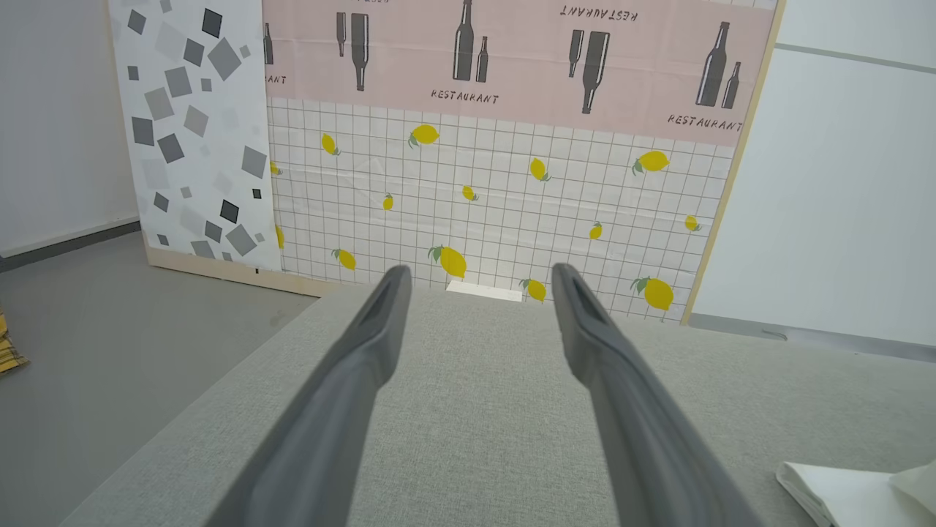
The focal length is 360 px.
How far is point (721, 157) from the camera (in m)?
0.86
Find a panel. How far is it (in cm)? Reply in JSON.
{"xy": [512, 66], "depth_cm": 86.9}
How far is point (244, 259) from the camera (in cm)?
120.6
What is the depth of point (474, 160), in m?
0.96
